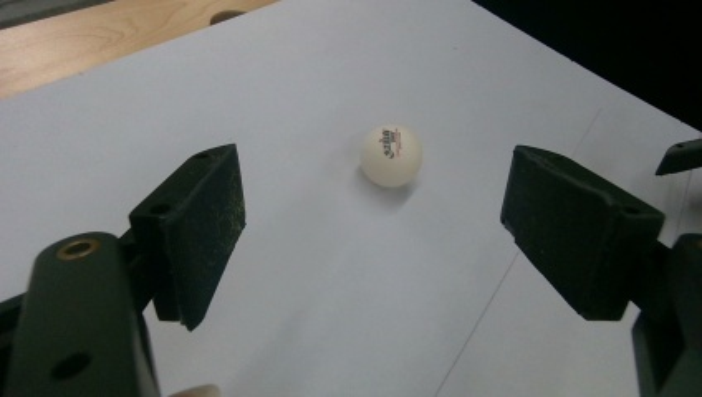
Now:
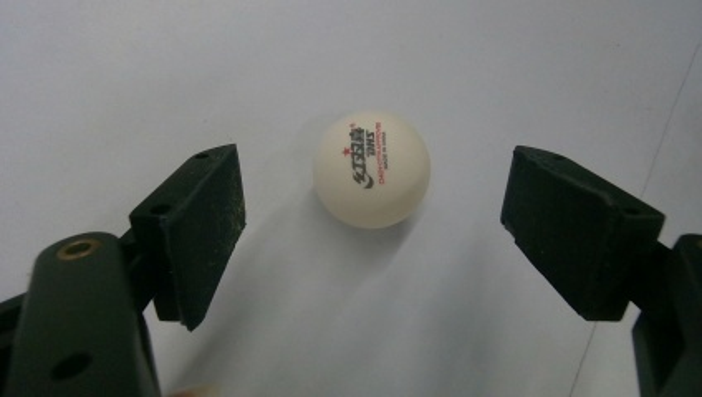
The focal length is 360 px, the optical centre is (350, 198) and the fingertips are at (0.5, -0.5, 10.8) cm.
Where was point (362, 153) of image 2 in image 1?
[389, 141]
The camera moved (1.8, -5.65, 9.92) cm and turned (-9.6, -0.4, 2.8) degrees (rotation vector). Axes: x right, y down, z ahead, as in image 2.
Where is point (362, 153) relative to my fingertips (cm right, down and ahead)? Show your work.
Same point in image 1: (389, 141)
Lens distortion: small
Without the rotation = (389, 141) rotated by (9.6, 0.4, -2.8) degrees = (389, 75)
Shift in y = 75 - 153 = -78 px
Pixels from centre = 75 - 198 = -123 px
Depth = (focal length · move down - pixels from centre · move ahead) / shift = (360 · (-5.65) - (-123) · 9.92) / (-78) = (-2034 - (-1220.16)) / (-78) = -813.84 / (-78) = 10.4 cm
Right of the camera = (x - centre x) · depth / focal length = (362 - 350) · 10.4 / 360 = 0.3 cm
Down from the camera = (y - centre y) · depth / focal length = (153 - 198) · 10.4 / 360 = -1.3 cm
Offset = (right, down, depth) - fingertips = (0.3, -1.3, 10.4) - (0.5, -0.5, 10.8) = (-0.2, -0.8, -0.4) cm
If I closed now, would that point be between the fingertips? yes
